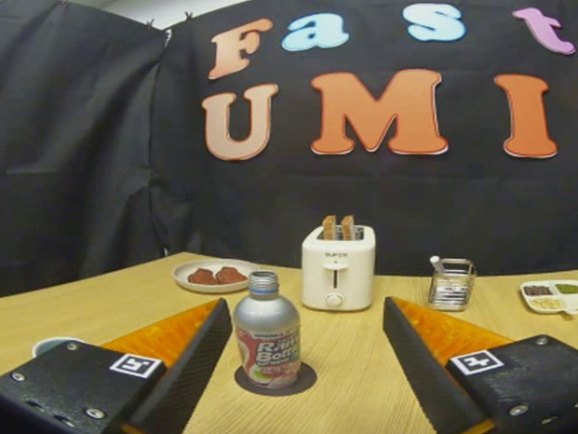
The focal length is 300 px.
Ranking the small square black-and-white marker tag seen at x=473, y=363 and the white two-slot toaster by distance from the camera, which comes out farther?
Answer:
The white two-slot toaster.
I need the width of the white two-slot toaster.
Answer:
It's about 12.2 centimetres across.
